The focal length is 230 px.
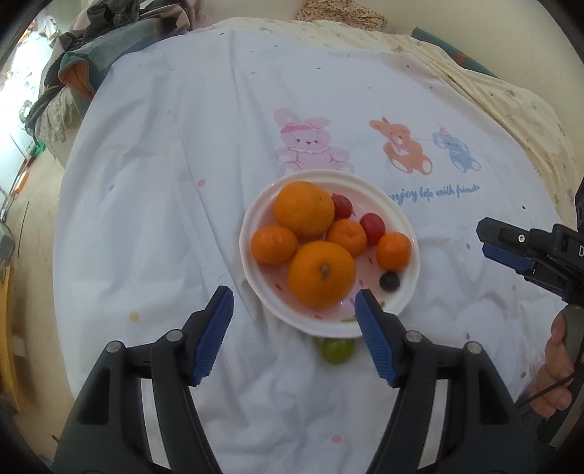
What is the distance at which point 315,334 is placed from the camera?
178mm

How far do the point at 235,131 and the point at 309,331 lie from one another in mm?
282

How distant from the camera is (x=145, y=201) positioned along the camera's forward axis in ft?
0.728

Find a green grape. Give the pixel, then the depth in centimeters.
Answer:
(337, 351), 17.8 centimeters

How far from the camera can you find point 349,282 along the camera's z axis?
0.192 meters

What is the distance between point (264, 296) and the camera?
0.192 metres

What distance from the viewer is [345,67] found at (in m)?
0.472

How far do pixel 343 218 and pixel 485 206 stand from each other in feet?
1.010

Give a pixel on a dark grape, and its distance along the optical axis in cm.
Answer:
(390, 281), 21.8 cm

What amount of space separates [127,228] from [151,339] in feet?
0.408

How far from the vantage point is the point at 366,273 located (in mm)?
241

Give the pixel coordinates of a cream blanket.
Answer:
(511, 98)

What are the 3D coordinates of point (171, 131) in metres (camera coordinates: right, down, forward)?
(-0.185, -0.155, 0.280)

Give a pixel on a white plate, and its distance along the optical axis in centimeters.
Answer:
(409,226), 24.8 centimeters

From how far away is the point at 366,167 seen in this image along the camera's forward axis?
0.307 m

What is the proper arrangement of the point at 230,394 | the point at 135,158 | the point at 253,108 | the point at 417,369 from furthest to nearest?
the point at 253,108 > the point at 135,158 > the point at 230,394 > the point at 417,369

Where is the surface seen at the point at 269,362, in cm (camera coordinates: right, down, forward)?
(-2.1, 11.6, 17.9)

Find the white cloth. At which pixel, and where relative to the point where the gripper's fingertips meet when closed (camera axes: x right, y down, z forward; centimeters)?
(183, 182), offset (-13.2, -9.6, 11.3)

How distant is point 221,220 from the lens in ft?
0.774

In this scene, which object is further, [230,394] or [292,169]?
[292,169]

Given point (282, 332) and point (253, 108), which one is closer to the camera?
point (282, 332)

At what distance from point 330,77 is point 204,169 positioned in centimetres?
37.8
